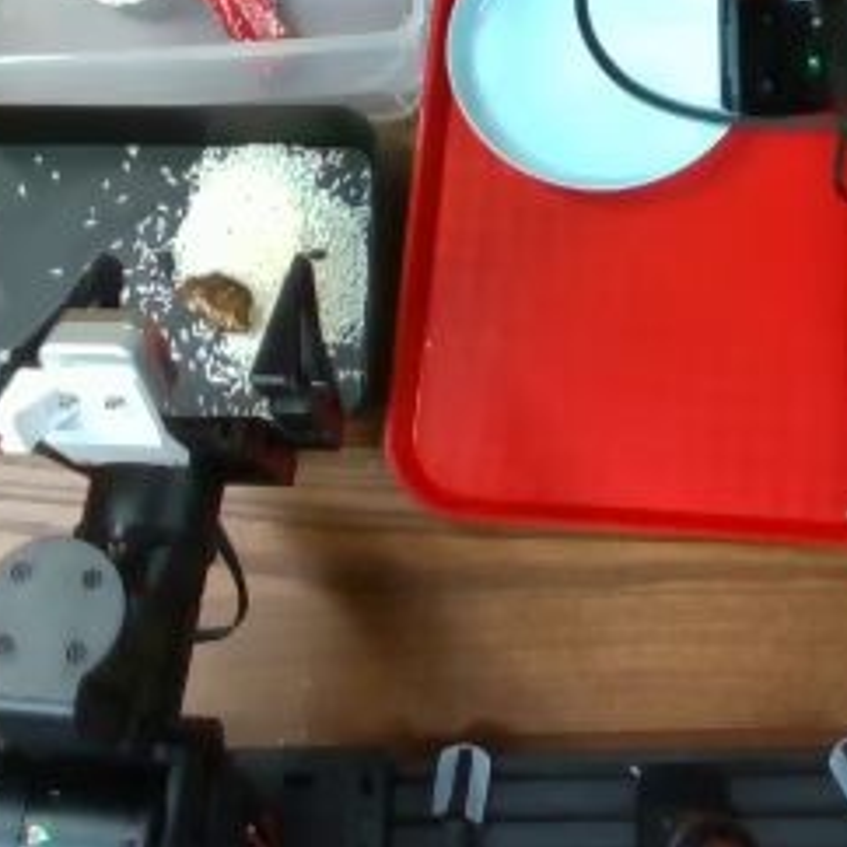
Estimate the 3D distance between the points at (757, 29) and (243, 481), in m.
0.314
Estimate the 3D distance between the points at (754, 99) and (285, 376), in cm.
24.9
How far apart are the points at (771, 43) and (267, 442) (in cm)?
29.5
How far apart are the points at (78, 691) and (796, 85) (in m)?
0.403
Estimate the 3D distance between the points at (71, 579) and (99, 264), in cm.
19.7
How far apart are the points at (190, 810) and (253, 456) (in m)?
0.146
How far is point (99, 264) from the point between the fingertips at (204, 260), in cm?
4.9
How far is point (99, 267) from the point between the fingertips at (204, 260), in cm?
4.9
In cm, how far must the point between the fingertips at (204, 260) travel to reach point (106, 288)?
5.0
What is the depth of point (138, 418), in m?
0.694
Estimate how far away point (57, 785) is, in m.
0.634
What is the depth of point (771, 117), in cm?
75.5
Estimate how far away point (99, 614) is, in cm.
58.9
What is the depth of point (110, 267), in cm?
76.1
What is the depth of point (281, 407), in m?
0.702
